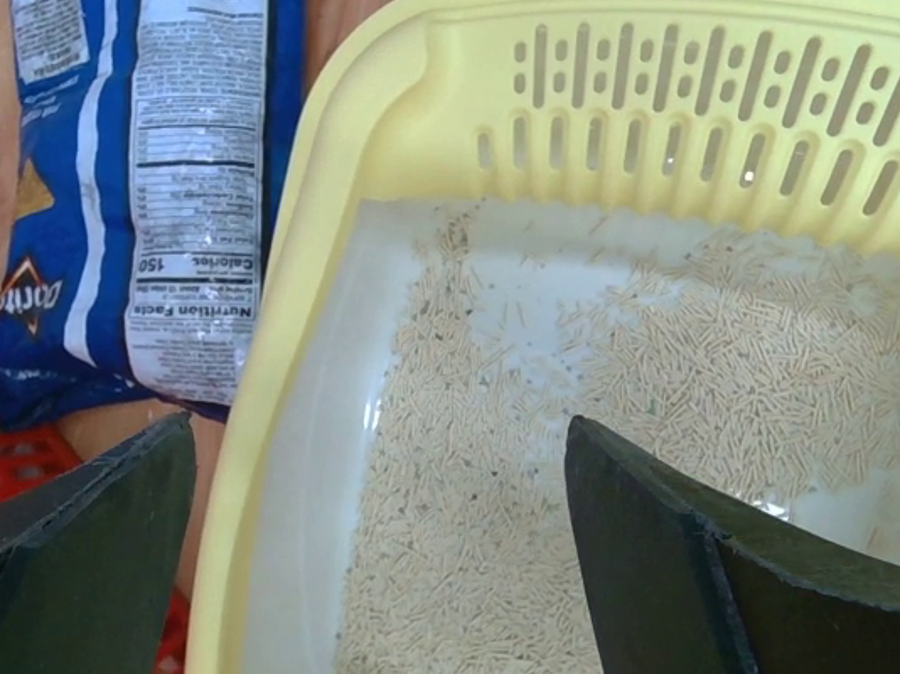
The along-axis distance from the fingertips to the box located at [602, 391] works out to 10.7 cm.
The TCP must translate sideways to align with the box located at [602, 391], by 9.7 cm to the right.
